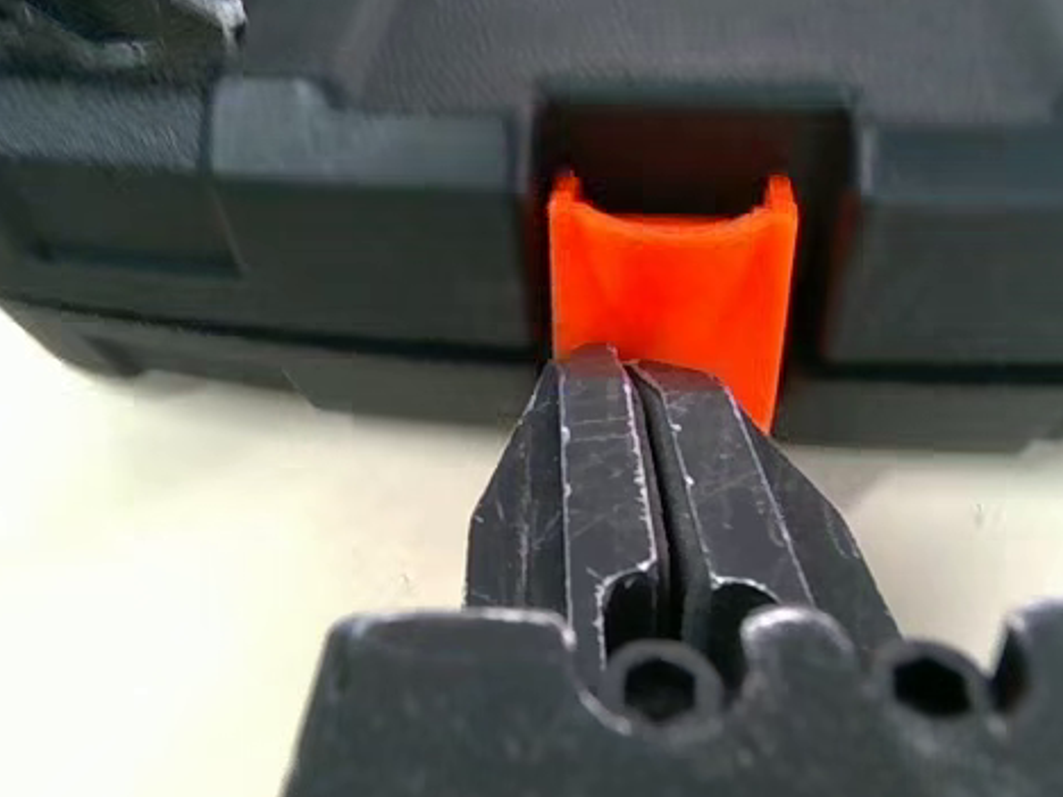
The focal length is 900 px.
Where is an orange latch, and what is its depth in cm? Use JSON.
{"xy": [668, 289], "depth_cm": 9.8}
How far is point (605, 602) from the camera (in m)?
0.060
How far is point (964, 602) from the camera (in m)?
0.128
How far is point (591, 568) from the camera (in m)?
0.062
